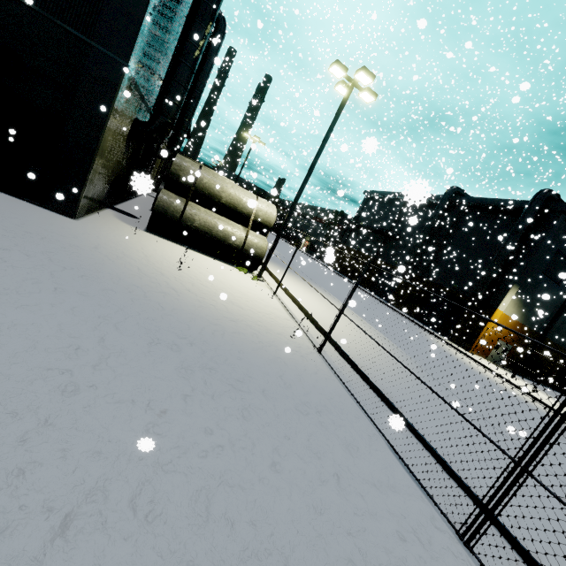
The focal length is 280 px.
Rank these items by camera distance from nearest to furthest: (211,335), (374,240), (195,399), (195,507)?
(195,507) → (195,399) → (211,335) → (374,240)

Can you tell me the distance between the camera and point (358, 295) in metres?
31.7

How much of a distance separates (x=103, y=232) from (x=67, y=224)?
1.08 m

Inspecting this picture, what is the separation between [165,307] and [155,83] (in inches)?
515

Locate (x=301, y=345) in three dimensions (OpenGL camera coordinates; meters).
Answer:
(0.54, -1.85, -8.41)

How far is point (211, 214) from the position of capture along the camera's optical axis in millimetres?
13648

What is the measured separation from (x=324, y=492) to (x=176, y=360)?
3.00m

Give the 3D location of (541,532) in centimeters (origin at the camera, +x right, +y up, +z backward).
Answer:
(453, -438, -496)

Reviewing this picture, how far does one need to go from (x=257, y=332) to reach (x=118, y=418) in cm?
466

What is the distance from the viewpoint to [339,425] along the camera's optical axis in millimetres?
5348

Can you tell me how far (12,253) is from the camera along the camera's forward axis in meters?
5.62

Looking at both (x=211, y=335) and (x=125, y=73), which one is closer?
(x=211, y=335)

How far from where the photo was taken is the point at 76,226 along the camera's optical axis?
8828mm

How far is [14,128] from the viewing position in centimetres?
845

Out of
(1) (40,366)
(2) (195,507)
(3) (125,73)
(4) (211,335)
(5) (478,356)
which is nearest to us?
(2) (195,507)

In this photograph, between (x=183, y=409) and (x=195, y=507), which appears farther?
(x=183, y=409)

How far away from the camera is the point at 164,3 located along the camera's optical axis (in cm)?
1042

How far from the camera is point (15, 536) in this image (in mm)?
2053

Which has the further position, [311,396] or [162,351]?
[311,396]

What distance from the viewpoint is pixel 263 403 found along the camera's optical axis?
490cm

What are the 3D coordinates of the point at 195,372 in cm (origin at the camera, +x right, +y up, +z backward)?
(-149, -152, -480)

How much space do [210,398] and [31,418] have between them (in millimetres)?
2125

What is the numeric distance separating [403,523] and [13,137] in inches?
522
